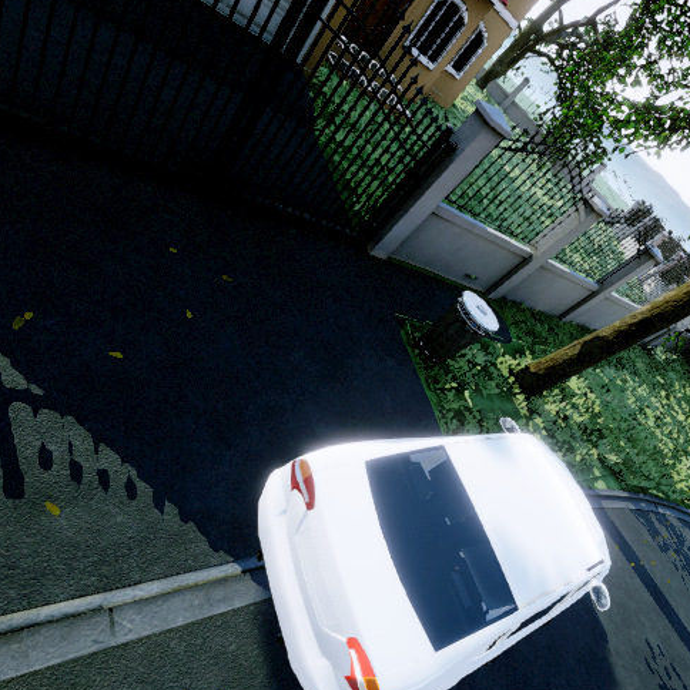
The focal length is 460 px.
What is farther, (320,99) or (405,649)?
(320,99)

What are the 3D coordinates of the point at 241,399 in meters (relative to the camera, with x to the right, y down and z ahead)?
(-0.94, 0.51, 4.07)

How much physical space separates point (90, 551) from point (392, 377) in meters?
3.89

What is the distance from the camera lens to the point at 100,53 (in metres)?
5.70

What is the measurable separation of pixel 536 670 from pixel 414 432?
2.69 m

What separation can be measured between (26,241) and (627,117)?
9.49 m

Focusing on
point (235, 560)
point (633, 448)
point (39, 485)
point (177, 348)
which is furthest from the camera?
point (633, 448)

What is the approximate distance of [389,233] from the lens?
714 centimetres

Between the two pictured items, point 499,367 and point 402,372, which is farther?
point 499,367

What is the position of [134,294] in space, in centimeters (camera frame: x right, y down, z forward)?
(-185, -43, 398)

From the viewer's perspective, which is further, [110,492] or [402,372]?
[402,372]

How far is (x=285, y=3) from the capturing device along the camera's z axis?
8.23 m

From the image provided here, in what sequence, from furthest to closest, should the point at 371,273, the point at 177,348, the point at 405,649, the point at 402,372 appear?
1. the point at 371,273
2. the point at 402,372
3. the point at 177,348
4. the point at 405,649

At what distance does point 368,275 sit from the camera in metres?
6.93

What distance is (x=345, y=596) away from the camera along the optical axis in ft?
8.22

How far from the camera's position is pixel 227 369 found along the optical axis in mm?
4162

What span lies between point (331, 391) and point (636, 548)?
20.7 ft

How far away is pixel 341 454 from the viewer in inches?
123

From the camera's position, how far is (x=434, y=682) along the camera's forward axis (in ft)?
8.33

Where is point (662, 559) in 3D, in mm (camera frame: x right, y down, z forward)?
(5507, 3756, 7893)

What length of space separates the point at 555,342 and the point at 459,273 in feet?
11.3

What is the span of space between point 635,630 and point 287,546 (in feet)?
19.4

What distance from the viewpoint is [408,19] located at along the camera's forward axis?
13.1m
